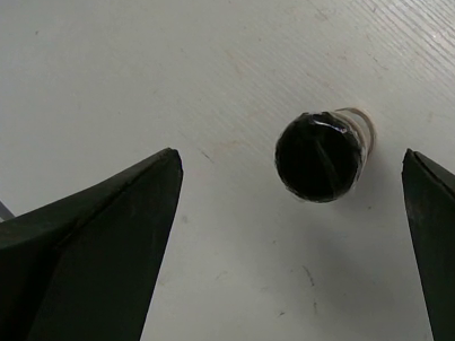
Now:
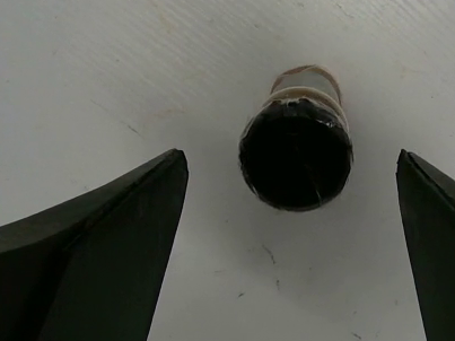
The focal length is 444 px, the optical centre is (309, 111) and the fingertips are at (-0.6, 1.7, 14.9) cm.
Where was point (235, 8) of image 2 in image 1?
[292, 60]
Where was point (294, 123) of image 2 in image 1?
[315, 129]
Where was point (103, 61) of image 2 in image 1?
[189, 99]
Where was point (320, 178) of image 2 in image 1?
[334, 174]
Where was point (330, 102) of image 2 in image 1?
[352, 123]
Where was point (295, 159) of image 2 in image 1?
[315, 157]
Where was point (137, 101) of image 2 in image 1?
[211, 132]
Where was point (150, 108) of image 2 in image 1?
[221, 139]
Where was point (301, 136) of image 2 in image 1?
[320, 139]
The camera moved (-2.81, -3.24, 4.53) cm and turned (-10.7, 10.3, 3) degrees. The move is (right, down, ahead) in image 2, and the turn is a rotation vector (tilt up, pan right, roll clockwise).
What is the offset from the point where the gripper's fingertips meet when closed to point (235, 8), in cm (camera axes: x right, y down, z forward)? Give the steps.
In image 1: (292, 60)
Lens distortion: small
Corrected for the turn = (292, 60) rotated by (10.7, -10.3, -3) degrees = (203, -26)
Disparity in y = -26 - 8 = -34 px
Pixels from centre = -26 - 111 = -137 px
Depth = (focal length * move down - pixels from centre * move ahead) / disparity = (444 * (-3.24) - (-137) * 4.53) / (-34) = (-1438.56 - (-620.61)) / (-34) = -817.95 / (-34) = 24.1 cm
Right of the camera = (x - centre x) * depth / focal length = (235 - 309) * 24.1 / 444 = -4.0 cm
Down from the camera = (y - centre y) * depth / focal length = (8 - 111) * 24.1 / 444 = -5.6 cm
Offset = (right, down, depth) - fingertips = (-4.0, -5.6, 24.1) - (-0.6, 1.7, 14.9) = (-3.4, -7.3, 9.2) cm
Between the fingers? no
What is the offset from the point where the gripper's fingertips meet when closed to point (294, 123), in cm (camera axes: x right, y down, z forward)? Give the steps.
In image 1: (315, 129)
Lens distortion: small
Corrected for the turn = (315, 129) rotated by (10.7, -10.3, -3) degrees = (233, 47)
Disparity in y = 47 - 123 = -76 px
Pixels from centre = 47 - 111 = -64 px
Depth = (focal length * move down - pixels from centre * move ahead) / disparity = (444 * (-3.24) - (-64) * 4.53) / (-76) = (-1438.56 - (-289.92)) / (-76) = -1148.64 / (-76) = 15.1 cm
Right of the camera = (x - centre x) * depth / focal length = (294 - 309) * 15.1 / 444 = -0.5 cm
Down from the camera = (y - centre y) * depth / focal length = (123 - 111) * 15.1 / 444 = 0.4 cm
Offset = (right, down, depth) - fingertips = (-0.5, 0.4, 15.1) - (-0.6, 1.7, 14.9) = (0.1, -1.3, 0.2) cm
Between the fingers? maybe
